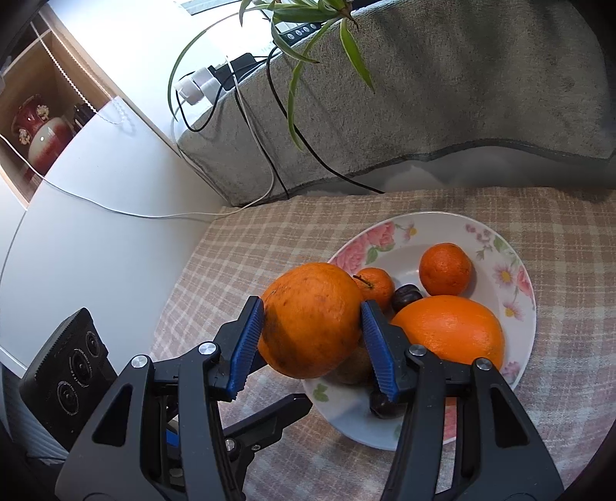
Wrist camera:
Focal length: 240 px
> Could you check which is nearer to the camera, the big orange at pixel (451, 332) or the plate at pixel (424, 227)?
The big orange
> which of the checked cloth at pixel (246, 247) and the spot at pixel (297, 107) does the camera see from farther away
The checked cloth at pixel (246, 247)
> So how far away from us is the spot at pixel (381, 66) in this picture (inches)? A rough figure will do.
6 inches
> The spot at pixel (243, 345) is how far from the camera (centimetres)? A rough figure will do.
8 centimetres
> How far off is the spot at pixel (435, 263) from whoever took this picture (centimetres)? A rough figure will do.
14 centimetres
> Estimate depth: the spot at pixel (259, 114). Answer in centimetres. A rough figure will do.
27 centimetres
